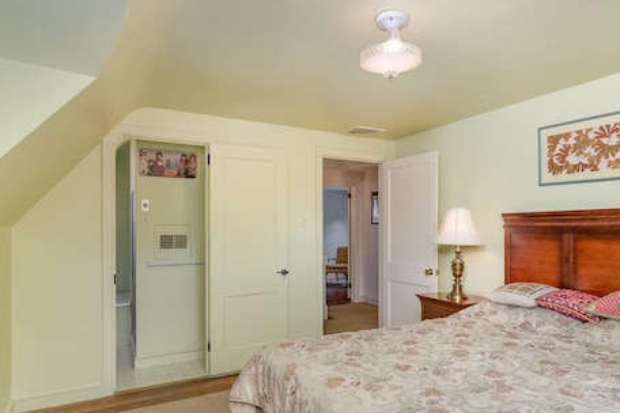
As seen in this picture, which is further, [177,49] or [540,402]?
[177,49]

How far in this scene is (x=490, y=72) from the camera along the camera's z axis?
259 cm

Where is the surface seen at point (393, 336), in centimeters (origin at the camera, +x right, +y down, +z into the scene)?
(50, 77, 233)

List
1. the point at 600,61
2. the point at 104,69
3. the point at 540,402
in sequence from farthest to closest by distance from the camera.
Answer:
the point at 600,61 > the point at 104,69 > the point at 540,402

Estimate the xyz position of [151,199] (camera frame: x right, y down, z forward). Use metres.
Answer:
(-1.52, -0.06, 4.13)

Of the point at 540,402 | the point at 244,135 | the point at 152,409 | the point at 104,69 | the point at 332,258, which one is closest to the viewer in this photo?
the point at 540,402

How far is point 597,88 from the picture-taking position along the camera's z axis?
2.66 m

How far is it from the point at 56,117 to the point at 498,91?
275 centimetres

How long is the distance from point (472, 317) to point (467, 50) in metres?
1.74

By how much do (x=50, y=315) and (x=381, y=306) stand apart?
2.98 metres

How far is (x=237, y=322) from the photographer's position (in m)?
3.79

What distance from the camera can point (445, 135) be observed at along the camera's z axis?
3932 mm

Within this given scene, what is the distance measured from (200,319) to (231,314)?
2.18 feet

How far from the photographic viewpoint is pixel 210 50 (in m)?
2.39

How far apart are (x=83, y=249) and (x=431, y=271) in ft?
9.66

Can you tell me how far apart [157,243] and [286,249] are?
1265mm

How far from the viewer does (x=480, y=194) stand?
3.52 meters

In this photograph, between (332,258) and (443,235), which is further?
(332,258)

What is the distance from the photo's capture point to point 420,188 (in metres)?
3.92

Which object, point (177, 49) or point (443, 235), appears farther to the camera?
point (443, 235)

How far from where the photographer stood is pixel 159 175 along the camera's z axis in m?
4.17

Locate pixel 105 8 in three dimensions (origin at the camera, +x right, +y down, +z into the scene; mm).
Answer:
(-697, -678, 1524)

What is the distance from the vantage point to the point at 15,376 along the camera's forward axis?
310 cm
